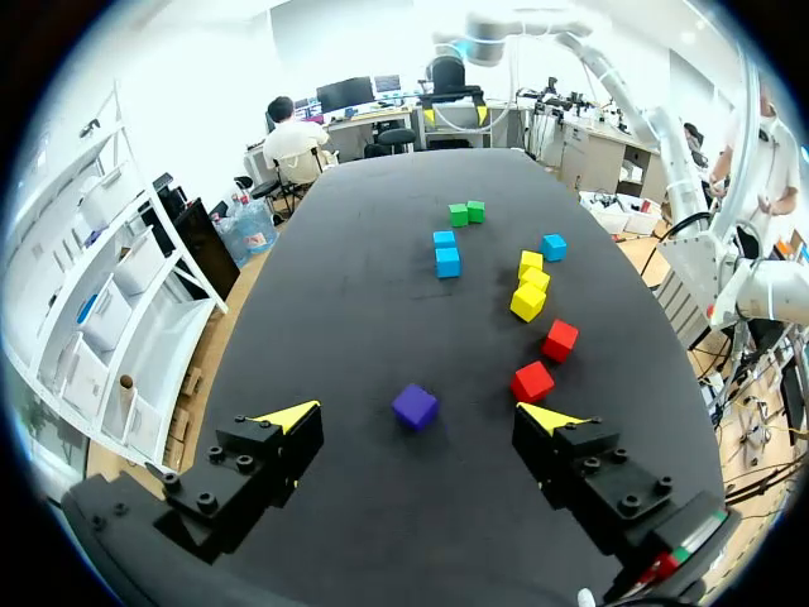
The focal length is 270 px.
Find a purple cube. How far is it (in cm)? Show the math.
Location: (413, 405)
Opposite edges: (398, 395), (432, 418)
Size in the image = √((432 - 398)² + (418 - 395)²) = 41 px
Physical size ≈ 3.7 cm
Distance from the camera = focal length · physical size / size in the image = 270 · 3.7 / 41 = 24.4 cm
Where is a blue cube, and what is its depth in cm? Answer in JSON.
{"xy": [448, 259], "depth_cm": 35.3}
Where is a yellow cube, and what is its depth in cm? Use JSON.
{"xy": [529, 300], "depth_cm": 29.2}
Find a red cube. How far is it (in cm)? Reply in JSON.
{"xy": [558, 347], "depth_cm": 25.6}
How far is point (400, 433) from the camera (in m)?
0.24
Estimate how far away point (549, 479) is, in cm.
6.7
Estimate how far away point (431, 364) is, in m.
0.29
